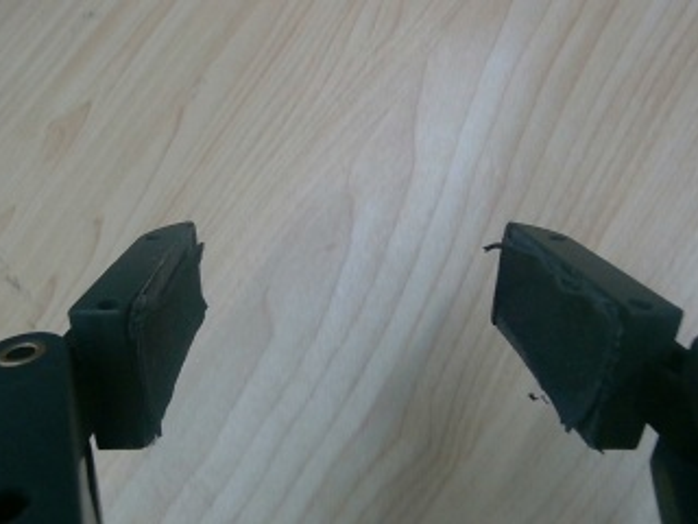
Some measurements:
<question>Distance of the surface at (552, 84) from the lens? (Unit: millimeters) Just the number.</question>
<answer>169</answer>
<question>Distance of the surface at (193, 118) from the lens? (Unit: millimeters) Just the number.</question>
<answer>215</answer>
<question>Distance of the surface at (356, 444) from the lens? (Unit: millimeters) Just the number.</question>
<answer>145</answer>
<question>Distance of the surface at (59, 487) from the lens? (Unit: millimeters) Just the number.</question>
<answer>46</answer>
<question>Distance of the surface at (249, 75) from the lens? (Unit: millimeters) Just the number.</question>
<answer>213</answer>
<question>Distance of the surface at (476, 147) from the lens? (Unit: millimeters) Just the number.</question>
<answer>169</answer>
